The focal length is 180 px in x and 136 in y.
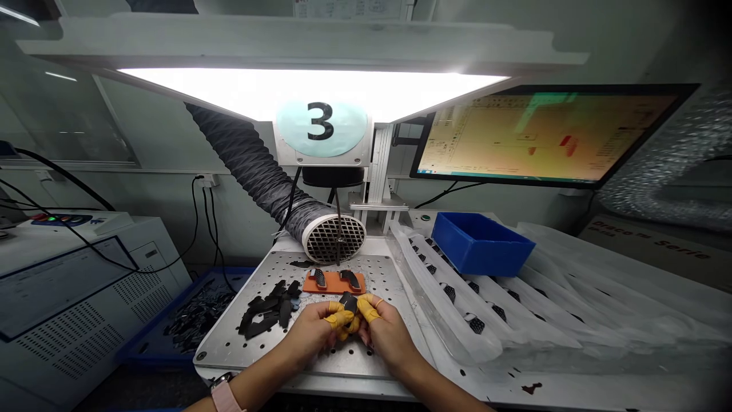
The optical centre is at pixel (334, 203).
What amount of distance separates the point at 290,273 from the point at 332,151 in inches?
14.65

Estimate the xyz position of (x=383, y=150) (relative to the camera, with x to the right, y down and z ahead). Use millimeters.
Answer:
(131, -187, 478)

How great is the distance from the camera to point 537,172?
0.440 m

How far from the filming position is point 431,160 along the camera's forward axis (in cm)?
46.0

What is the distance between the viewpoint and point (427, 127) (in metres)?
0.425

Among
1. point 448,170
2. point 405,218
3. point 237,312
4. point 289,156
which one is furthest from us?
point 405,218

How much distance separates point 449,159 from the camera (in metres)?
0.453

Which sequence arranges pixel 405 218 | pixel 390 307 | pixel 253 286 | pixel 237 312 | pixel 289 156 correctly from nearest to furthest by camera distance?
pixel 289 156 < pixel 390 307 < pixel 237 312 < pixel 253 286 < pixel 405 218

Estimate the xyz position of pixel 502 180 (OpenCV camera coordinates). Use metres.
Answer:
(0.442, -0.078, 0.473)

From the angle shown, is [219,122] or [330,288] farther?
[219,122]

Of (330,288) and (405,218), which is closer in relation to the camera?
(330,288)

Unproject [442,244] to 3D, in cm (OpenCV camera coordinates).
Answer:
(26.2, 13.1, 43.8)

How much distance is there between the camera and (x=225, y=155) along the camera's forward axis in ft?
1.749

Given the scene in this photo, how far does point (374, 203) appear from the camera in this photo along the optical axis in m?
0.554

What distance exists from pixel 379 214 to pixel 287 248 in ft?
1.215

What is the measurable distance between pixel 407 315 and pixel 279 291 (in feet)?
0.779

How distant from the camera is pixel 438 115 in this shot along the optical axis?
1.335 ft

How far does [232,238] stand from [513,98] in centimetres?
152.0

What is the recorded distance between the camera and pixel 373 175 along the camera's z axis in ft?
1.676

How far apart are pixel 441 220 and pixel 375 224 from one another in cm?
27.7

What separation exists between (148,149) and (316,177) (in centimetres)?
124.0

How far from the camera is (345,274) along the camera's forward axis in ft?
1.245
